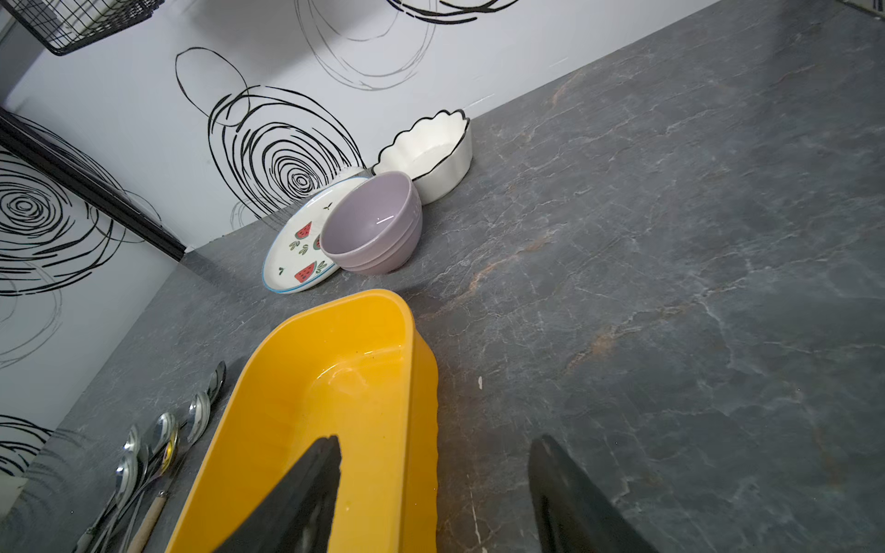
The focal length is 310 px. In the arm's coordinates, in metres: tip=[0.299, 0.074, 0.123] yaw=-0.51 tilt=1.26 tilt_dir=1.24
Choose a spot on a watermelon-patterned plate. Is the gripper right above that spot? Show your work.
Watermelon-patterned plate: pixel (299, 266)
Going straight down, the gripper lands at: (534, 511)
Error right in the image: about -0.269 m
Error up in the image: about 0.279 m
Image right, in the arm's axes = (cos(yaw), sin(yaw)) = (cos(-0.51), sin(-0.51)) = (0.873, -0.488)
Image up, in the arm's axes = (-sin(yaw), cos(yaw)) = (0.488, 0.873)
Move = error right * image right + error up * image up = -0.269 * (0.873, -0.488) + 0.279 * (0.488, 0.873) = (-0.099, 0.375) m
Goal = tip + move = (0.299, 0.074) + (-0.099, 0.375) = (0.200, 0.449) m
Length of the move = sqrt((-0.099)^2 + 0.375^2) = 0.388 m
Lined up (within 0.02 m)? 0.388 >= 0.02, so no
